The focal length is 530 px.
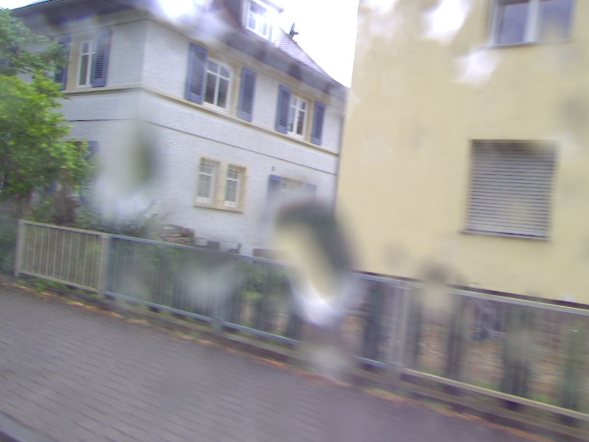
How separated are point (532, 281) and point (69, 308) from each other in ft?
21.7

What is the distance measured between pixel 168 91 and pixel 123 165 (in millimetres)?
2216

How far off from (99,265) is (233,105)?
32.0ft

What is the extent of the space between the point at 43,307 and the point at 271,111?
37.8ft

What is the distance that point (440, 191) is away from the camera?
8753mm

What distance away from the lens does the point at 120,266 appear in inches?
320

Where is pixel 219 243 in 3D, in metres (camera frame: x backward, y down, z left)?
(-15.41, 0.62, 2.05)

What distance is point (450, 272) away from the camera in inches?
336

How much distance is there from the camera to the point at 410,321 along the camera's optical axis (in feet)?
15.2

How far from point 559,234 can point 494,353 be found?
6.93 ft

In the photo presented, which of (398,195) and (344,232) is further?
(344,232)

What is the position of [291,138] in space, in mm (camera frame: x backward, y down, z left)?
(-18613, -2748, 28)

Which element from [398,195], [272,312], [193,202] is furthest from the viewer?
[193,202]

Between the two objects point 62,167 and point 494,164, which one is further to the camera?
point 62,167

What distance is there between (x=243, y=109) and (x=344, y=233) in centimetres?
803

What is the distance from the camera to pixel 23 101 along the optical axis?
35.6 feet

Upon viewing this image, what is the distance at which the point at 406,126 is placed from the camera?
30.3ft

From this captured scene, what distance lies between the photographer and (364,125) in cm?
977

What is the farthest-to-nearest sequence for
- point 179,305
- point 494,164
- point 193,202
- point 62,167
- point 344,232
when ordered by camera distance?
point 193,202
point 62,167
point 344,232
point 494,164
point 179,305

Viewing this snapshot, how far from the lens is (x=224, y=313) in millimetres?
6275

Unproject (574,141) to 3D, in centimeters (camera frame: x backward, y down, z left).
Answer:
(-746, -116, -421)

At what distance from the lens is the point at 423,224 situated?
891 centimetres
